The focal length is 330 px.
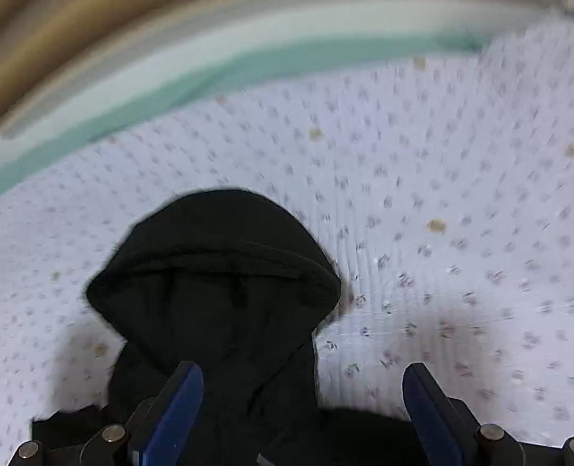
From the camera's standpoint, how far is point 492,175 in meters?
0.314

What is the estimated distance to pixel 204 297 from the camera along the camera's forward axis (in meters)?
0.270

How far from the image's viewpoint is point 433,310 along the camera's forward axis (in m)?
0.263

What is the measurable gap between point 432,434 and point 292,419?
0.171 metres

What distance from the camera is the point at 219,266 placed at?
265 millimetres

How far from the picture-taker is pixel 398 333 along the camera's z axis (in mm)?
259

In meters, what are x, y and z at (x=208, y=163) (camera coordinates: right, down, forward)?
(-0.104, -0.094, 0.426)

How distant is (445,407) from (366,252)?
0.237m

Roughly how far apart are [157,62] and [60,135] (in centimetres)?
32.0

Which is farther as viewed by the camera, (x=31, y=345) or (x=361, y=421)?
(x=31, y=345)

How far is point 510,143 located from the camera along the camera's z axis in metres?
0.327

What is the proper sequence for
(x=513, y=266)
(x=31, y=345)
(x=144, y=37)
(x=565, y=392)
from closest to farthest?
(x=565, y=392) → (x=513, y=266) → (x=31, y=345) → (x=144, y=37)

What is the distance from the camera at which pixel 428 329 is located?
254 millimetres

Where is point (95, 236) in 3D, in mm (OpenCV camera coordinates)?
(-279, -3, 421)

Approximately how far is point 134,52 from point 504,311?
2.381 feet

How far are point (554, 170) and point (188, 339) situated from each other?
43.5 cm

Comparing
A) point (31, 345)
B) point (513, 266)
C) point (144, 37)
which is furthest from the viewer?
point (144, 37)

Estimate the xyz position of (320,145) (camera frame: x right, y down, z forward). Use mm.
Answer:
(40, -108, 393)

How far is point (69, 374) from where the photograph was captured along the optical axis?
0.322 m

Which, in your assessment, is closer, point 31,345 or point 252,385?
point 252,385

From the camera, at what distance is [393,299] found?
0.279 m

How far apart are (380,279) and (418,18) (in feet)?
1.663

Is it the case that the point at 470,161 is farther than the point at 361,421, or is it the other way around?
the point at 470,161
